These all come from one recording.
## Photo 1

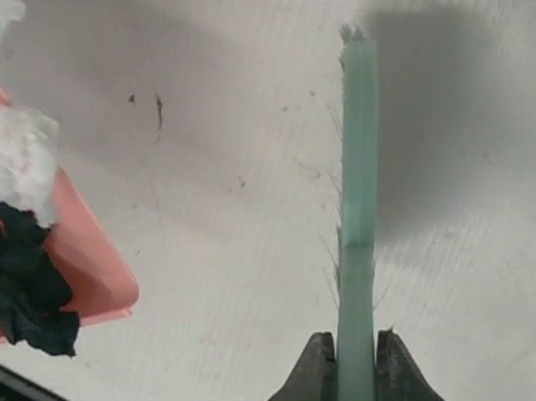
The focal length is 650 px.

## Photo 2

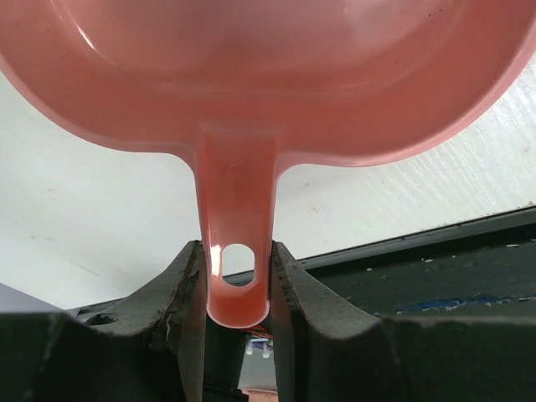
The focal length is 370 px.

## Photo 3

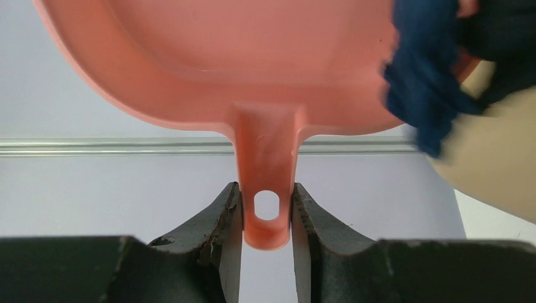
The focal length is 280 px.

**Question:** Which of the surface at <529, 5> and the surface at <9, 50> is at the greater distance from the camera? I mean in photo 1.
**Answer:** surface at <9, 50>

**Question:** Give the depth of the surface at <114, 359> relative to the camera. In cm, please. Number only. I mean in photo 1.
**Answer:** 42.5

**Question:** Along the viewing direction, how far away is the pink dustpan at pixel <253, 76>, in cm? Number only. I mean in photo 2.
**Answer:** 12.7

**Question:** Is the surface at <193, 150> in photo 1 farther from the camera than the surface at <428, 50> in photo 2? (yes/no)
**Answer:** Yes

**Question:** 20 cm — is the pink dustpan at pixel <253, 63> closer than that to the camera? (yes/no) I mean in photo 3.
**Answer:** Yes

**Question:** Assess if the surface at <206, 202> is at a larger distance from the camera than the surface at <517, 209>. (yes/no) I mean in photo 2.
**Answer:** No

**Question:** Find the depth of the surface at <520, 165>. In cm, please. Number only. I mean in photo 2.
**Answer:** 15.7

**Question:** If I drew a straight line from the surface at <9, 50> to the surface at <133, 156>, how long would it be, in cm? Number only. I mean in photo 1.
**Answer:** 8.6

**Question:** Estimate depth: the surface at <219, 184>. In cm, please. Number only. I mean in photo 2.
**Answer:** 11.8

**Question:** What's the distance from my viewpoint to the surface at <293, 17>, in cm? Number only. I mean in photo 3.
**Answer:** 10.9

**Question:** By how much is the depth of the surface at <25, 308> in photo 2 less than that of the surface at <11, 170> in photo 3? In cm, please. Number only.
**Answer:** 8.5

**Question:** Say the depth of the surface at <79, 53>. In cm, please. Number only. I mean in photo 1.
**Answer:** 35.5

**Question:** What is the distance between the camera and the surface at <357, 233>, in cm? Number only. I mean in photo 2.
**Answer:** 21.8

